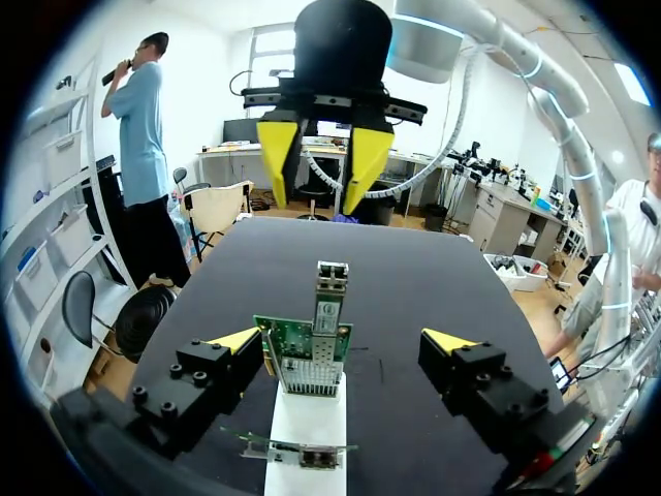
Input: Which lies at the greater depth: the spot at (438,343) or the spot at (384,245)?
Output: the spot at (384,245)
Input: Which lies at the greater depth: the spot at (461,177) or the spot at (399,147)?
Output: the spot at (399,147)
Input: Which lies at the greater depth: the spot at (486,269) or the spot at (239,141)?
Output: the spot at (239,141)
Input: Are the camera and the spot at (450,129) separated by more than 6 m?
Output: nope
Input: Estimate how far the spot at (239,141) lies from the spot at (399,147) in the physical scene. Report lengths in metres.
Output: 2.2 m
Input: Estimate the real-world distance between the spot at (384,245) and the spot at (438,343). Report lengths in metres.
Output: 0.4 m
